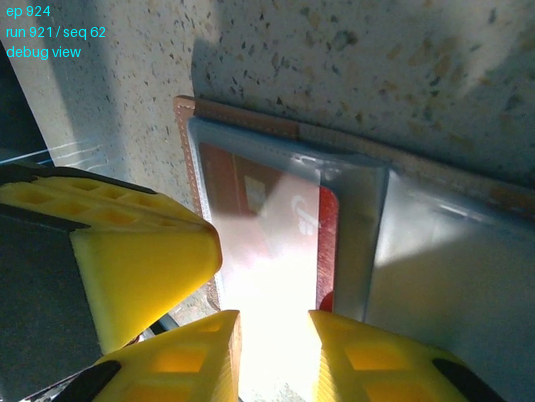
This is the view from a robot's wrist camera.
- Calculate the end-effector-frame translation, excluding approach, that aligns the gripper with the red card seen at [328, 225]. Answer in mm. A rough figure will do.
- Right: 13 mm / up: 34 mm.
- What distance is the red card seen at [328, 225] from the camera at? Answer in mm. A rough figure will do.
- 77 mm.
